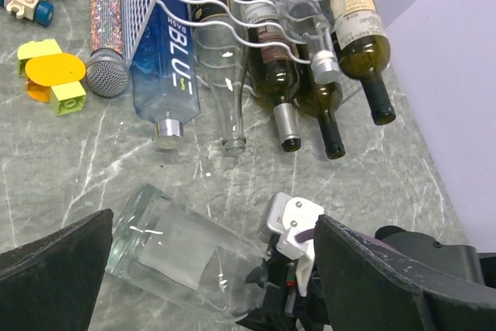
(1) The location of the silver cap near column 169, row 127: how do I move the blue bottle near column 164, row 80 there, using the camera's left/right, up/down and forward/back? Use mm. A rough figure will do.
Solution: Right: 5 mm, down: 53 mm and forward: 6 mm
(2) Is the silver cap near column 169, row 127 more than 10 mm wide? Yes or no?
Solution: Yes
